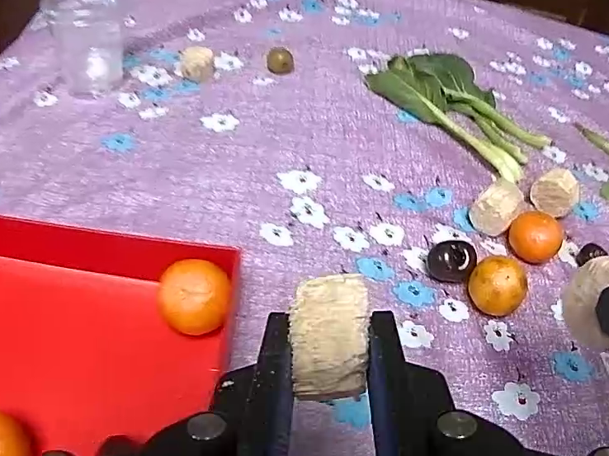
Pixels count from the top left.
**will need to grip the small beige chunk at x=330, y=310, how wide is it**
1.8 cm

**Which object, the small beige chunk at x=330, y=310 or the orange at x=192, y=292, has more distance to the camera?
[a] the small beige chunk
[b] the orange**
[b] the orange

